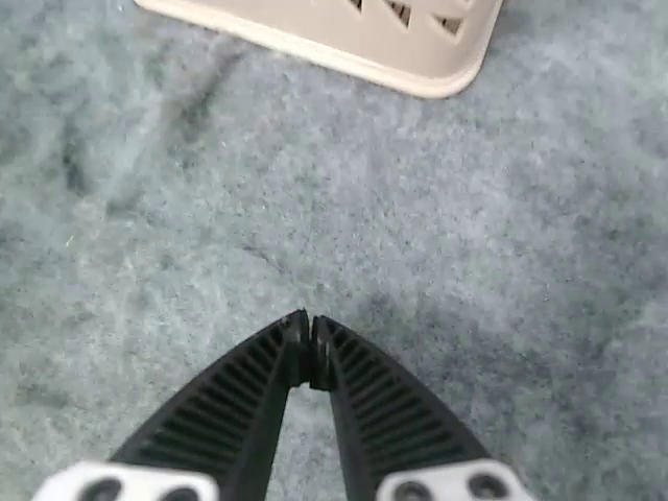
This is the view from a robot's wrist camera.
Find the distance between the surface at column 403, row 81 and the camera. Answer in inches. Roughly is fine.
Approx. 7in

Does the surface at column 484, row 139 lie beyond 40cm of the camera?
No

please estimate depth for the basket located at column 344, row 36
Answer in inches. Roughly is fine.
Approx. 6in

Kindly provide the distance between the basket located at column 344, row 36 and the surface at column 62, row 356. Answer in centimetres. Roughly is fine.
Approx. 14cm

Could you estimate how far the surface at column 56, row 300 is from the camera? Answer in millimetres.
Approx. 158mm

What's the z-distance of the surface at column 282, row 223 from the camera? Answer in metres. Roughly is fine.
Approx. 0.16m

